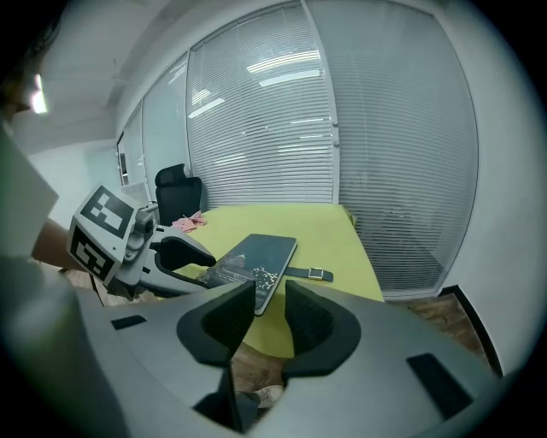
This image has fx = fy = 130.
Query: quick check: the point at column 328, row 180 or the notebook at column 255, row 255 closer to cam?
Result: the notebook at column 255, row 255
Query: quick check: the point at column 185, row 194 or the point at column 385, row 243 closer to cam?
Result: the point at column 385, row 243
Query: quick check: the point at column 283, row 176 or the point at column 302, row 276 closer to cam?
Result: the point at column 302, row 276
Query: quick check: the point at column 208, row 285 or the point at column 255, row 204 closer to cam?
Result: the point at column 208, row 285
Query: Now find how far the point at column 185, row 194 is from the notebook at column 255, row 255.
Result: 96.0 cm
